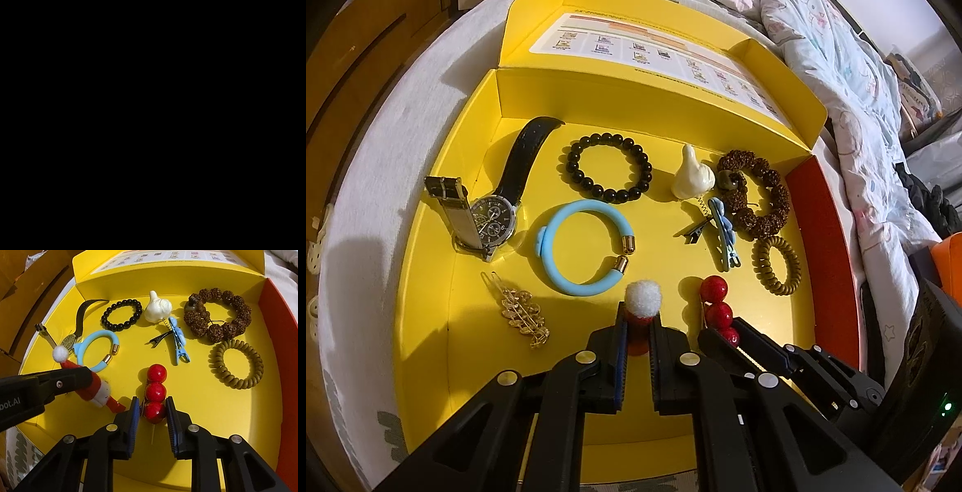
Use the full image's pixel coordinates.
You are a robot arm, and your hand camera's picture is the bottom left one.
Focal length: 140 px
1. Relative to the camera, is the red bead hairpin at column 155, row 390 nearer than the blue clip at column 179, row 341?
Yes
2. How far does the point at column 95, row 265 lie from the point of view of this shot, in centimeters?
23.8 cm
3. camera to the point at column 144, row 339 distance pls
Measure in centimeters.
17.3 cm
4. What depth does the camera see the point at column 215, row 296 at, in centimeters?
16.7 cm
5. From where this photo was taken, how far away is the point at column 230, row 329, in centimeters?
13.0 cm
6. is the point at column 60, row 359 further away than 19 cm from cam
No
